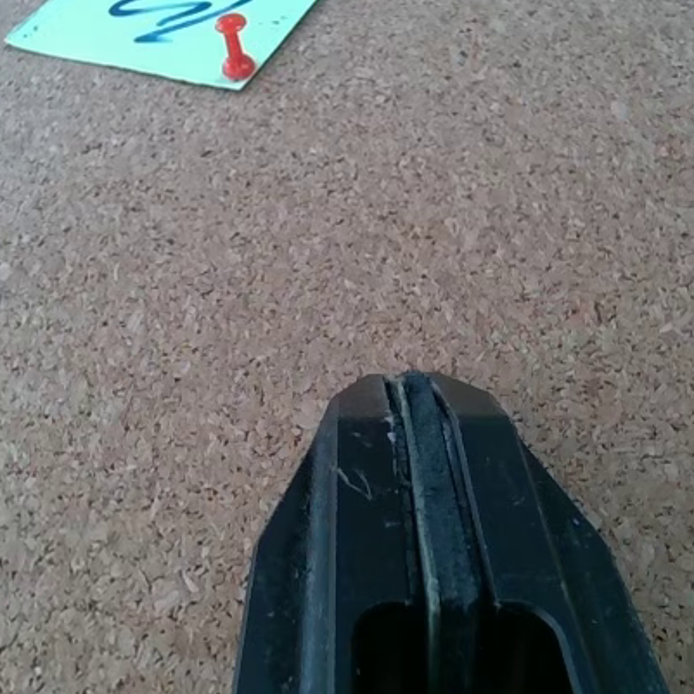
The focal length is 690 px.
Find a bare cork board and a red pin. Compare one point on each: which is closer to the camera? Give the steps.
Bare cork board: pixel (618, 186), depth ≈ 12.8 cm
Red pin: pixel (236, 47), depth ≈ 15.8 cm
Comparison: 12.8 < 15.8
Answer: bare cork board
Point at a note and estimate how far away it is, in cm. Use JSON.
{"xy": [170, 12], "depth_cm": 18.2}
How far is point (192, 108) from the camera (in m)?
0.160
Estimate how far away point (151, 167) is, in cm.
15.1
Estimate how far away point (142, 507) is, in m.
0.108
